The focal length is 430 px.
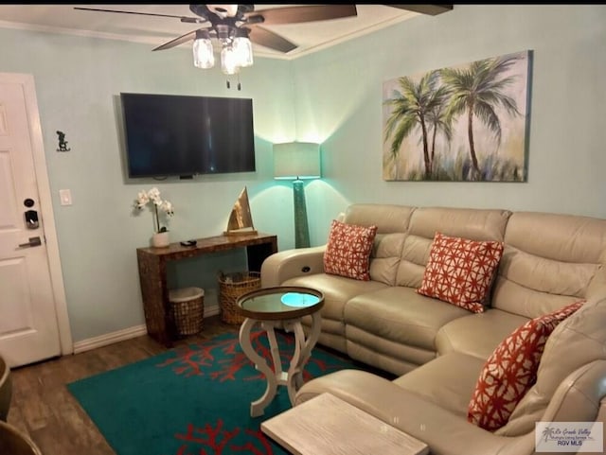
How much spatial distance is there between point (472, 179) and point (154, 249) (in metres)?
2.48

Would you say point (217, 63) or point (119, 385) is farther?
point (217, 63)

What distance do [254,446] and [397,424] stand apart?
105cm

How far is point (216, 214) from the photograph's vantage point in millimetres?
3949

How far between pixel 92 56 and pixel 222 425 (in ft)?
9.11

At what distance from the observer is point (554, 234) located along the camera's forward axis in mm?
2395

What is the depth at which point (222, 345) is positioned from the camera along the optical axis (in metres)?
3.28

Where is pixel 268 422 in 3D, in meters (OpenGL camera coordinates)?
(-0.11, -0.59, -1.30)

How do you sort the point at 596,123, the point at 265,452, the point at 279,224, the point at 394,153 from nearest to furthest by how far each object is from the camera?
the point at 265,452
the point at 596,123
the point at 394,153
the point at 279,224

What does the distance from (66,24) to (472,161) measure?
298 centimetres

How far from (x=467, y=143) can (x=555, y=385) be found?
2173mm

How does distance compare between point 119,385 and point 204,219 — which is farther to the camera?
point 204,219

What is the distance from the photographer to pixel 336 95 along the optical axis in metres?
3.94

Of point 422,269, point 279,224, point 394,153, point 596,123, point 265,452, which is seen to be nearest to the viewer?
point 265,452

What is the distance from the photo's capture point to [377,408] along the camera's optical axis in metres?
1.38

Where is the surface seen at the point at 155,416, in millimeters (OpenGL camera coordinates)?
(-817, -1051, -2371)

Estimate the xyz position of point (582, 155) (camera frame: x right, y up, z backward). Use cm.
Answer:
(162, 42, -248)

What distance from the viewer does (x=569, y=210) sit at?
101 inches

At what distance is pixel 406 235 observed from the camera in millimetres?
3191

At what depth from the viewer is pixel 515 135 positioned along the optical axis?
2.74m

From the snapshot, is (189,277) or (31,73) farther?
(189,277)

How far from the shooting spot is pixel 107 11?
2529 mm

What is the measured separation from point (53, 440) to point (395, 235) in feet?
8.17
